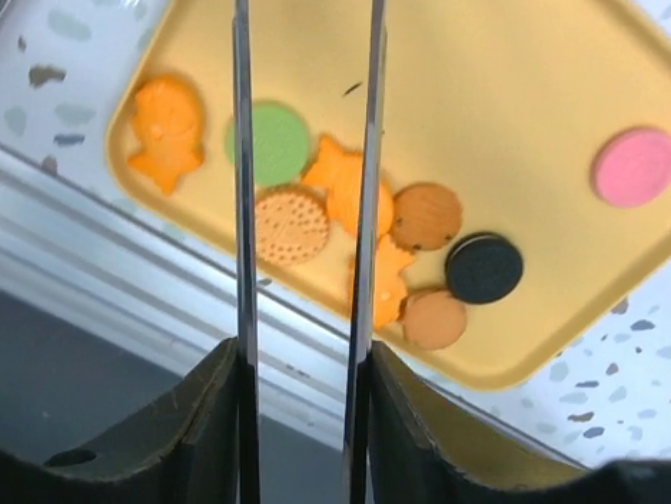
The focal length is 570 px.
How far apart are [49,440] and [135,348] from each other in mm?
120

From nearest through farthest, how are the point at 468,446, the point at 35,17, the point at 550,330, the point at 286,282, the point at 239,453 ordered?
the point at 468,446 < the point at 239,453 < the point at 35,17 < the point at 286,282 < the point at 550,330

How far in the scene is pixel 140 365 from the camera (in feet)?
1.232

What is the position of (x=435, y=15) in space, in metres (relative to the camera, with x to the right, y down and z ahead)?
(0.048, -0.113, 0.278)

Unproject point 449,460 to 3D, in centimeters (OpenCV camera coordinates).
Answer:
(1.5, 2.7, 7.2)

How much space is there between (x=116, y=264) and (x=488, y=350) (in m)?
0.249

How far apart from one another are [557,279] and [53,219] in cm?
30.7

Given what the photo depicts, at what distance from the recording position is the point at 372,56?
0.280m

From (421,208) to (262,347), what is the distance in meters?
0.142

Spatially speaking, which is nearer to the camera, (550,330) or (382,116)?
(382,116)

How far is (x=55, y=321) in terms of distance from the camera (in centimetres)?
35.5

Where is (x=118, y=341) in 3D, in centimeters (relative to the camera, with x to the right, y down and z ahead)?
(-14.5, 6.0, 36.5)

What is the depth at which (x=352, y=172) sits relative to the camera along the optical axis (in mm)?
302

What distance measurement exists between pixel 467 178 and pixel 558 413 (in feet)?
0.700

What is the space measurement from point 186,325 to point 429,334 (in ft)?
0.515

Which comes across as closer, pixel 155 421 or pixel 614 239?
pixel 155 421

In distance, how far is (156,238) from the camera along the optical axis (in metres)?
0.332

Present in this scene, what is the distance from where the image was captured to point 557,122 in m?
0.307

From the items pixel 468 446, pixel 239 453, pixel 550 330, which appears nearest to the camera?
pixel 468 446

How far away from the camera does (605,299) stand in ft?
1.180

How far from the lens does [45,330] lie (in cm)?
35.7

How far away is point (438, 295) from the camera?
0.346 m

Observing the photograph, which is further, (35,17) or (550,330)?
(550,330)
